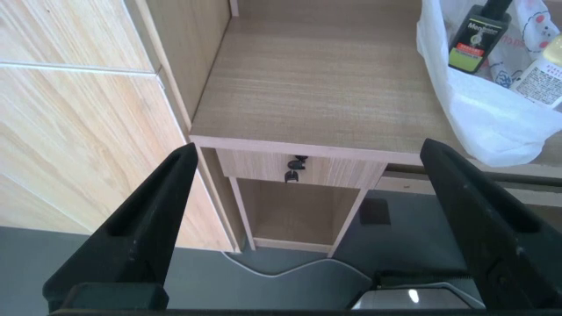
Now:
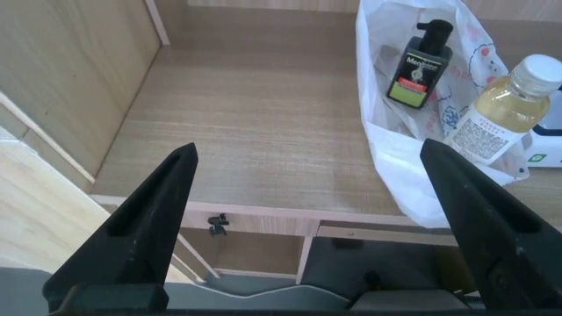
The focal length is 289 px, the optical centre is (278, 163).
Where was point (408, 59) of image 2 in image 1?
[470, 24]
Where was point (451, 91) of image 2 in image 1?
[503, 58]
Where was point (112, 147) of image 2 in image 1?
[203, 98]
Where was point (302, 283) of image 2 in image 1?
[333, 256]
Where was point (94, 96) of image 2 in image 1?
[194, 49]
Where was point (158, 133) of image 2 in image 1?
[241, 88]
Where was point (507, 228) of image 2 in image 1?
on the gripper
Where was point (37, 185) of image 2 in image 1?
[145, 126]
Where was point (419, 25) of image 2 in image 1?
out of view
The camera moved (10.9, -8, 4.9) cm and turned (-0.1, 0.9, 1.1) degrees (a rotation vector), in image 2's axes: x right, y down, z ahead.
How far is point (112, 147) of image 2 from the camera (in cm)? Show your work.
Match in image 1: (203, 98)
Lens distortion: small
Without the rotation = (203, 98) rotated by (0.1, -0.9, -1.1) degrees = (197, 99)
Shift in x = 197 - 112 = 85 px
Pixels from centre = 197 - 278 = -81 px
Depth = (focal length * move right - pixels from centre * move ahead) / shift = (289 * 10.9 - (-81) * 4.9) / 85 = (3150.1 - (-396.9)) / 85 = 3547 / 85 = 41.7 cm
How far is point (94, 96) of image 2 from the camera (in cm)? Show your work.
Match in image 1: (194, 49)
Lens distortion: small
Without the rotation = (194, 49) rotated by (0.1, -0.9, -1.1) degrees = (187, 50)
Shift in x = 187 - 94 = 93 px
Pixels from centre = 187 - 278 = -91 px
Depth = (focal length * move right - pixels from centre * move ahead) / shift = (289 * 10.9 - (-91) * 4.9) / 93 = (3150.1 - (-445.9)) / 93 = 3596 / 93 = 38.7 cm
